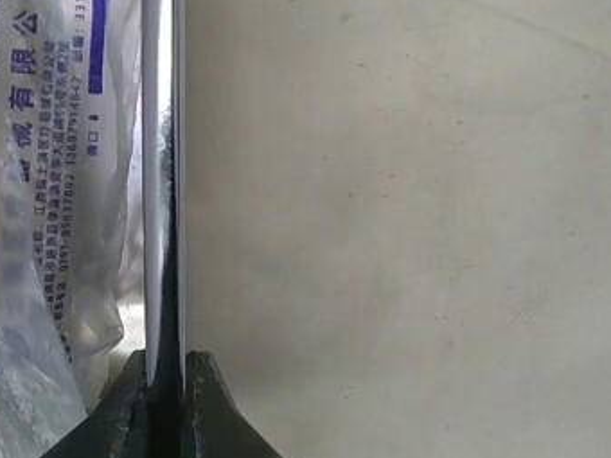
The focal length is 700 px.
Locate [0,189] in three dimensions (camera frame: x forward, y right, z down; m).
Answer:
(0.120, -0.055, -0.007)

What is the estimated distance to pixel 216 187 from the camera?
5.88 inches

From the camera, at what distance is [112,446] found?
0.090m

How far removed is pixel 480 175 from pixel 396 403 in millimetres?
58

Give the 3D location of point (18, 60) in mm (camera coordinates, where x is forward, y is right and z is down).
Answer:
(121, -51, -30)

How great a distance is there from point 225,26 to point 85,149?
1.45 inches

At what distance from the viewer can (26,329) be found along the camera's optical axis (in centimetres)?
12.5

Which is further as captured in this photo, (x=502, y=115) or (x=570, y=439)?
(x=570, y=439)

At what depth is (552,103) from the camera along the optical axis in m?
0.147

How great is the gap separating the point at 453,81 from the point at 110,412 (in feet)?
0.300

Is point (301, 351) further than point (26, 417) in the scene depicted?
Yes

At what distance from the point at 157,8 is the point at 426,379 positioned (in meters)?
0.103

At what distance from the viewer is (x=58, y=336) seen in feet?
0.420

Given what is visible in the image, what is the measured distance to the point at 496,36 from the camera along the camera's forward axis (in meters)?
0.142

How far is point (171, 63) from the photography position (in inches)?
5.12

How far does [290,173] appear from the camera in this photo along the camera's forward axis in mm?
149

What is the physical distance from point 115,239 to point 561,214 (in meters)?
0.093

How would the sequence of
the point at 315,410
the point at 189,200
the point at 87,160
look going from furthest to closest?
the point at 315,410 > the point at 189,200 > the point at 87,160

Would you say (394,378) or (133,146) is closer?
(133,146)

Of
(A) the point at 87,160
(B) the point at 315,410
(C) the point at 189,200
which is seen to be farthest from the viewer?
(B) the point at 315,410

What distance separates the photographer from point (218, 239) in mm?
153

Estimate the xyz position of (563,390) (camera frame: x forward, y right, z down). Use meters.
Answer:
(0.171, 0.060, 0.038)
